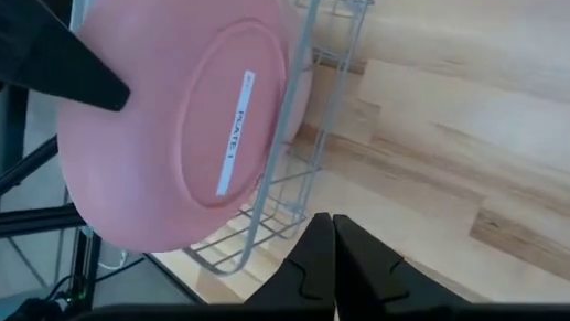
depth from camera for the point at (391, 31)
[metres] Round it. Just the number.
0.36

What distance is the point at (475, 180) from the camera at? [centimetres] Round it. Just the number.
32

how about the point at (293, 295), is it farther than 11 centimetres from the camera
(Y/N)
N.

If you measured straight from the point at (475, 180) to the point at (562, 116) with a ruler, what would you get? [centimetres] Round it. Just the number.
8

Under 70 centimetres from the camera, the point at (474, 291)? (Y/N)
Y.

